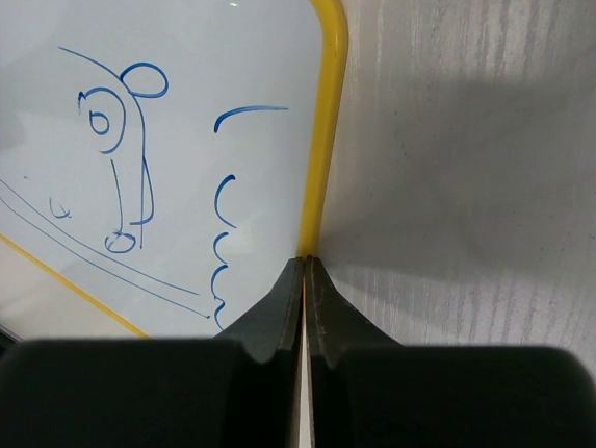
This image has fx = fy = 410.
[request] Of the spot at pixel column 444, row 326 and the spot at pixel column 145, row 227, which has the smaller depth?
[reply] Closer: the spot at pixel column 444, row 326
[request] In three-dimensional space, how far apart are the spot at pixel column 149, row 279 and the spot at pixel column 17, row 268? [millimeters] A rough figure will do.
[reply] They're about 175 millimeters apart.
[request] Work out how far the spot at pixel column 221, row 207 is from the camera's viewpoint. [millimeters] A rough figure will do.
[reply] I'd say 160 millimeters.
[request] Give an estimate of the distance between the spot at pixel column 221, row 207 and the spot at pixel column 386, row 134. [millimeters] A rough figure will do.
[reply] Somewhere around 73 millimeters.
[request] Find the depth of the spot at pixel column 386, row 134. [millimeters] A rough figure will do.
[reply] Estimated at 116 millimeters.
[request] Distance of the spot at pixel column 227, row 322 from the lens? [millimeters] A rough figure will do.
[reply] Around 194 millimeters.
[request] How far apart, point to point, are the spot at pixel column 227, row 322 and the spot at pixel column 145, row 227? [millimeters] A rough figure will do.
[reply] 59 millimeters or so.
